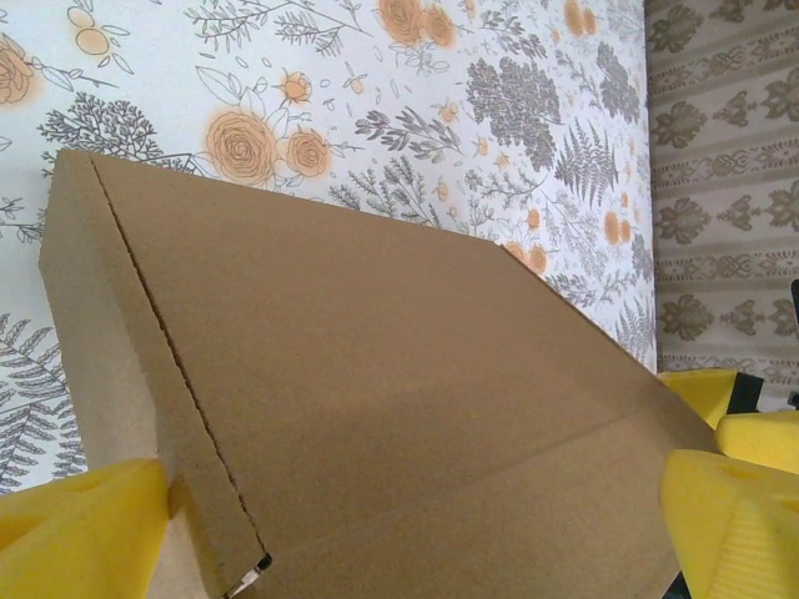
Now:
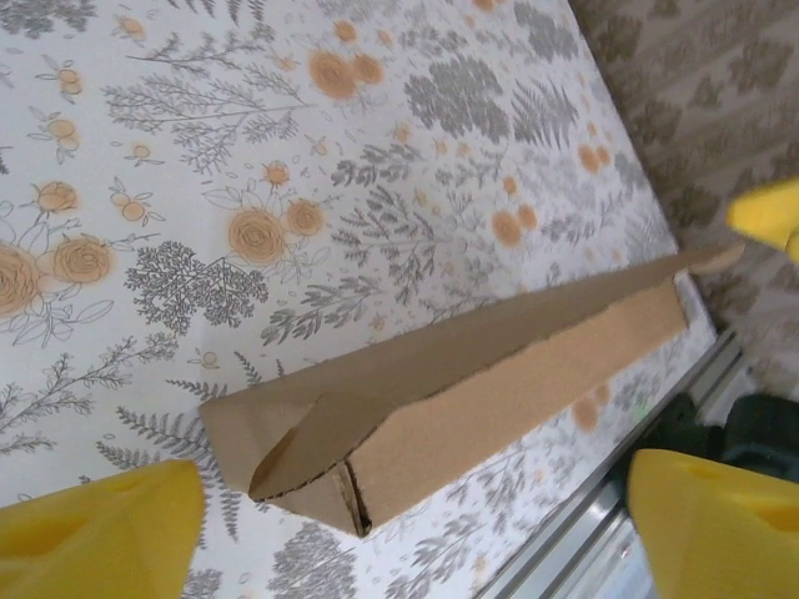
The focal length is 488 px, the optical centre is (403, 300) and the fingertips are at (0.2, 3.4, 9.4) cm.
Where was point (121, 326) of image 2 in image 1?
[11, 180]
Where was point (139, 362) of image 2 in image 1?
[15, 237]
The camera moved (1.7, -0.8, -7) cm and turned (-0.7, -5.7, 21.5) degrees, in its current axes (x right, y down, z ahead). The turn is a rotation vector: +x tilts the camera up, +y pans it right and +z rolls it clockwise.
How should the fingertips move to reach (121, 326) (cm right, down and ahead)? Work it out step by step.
Same point in image 1: (11, 180)
Lens distortion: small
Corrected for the turn = (11, 180) rotated by (0.7, 5.7, -21.5) degrees = (68, 316)
Parallax in x = 68 − 121 = -53 px
Pixels from centre = 68 − 403 = -335 px
Depth = (focal length × move right − pixels from centre × move ahead) / parallax = (488 × 1.7 − (-335) × (-7)) / (-53) = (829.6 − 2345) / (-53) = -1515.4 / (-53) = 28.6 cm
Right of the camera ≈ -16.8 cm
Down from the camera ≈ 1.5 cm
From the fingertips = (right, down, depth) − fingertips = (-16.8, 1.5, 28.6) − (0.2, 3.4, 9.4) = (-17.0, -1.9, 19.2) cm
Is that point where the fingertips would close? no
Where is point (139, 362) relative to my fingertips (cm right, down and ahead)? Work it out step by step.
Same point in image 1: (15, 237)
Lens distortion: small
Corrected for the turn = (15, 237) rotated by (0.7, 5.7, -21.5) degrees = (90, 364)
Parallax in x = 90 − 139 = -49 px
Pixels from centre = 90 − 403 = -313 px
Depth = (focal length × move right − pixels from centre × move ahead) / parallax = (488 × 1.7 − (-313) × (-7)) / (-49) = (829.6 − 2191) / (-49) = -1361.4 / (-49) = 27.8 cm
Right of the camera ≈ -15.2 cm
Down from the camera ≈ 3.6 cm
From the fingertips = (right, down, depth) − fingertips = (-15.2, 3.6, 27.8) − (0.2, 3.4, 9.4) = (-15.4, 0.2, 18.4) cm
Is that point where the fingertips would close? no
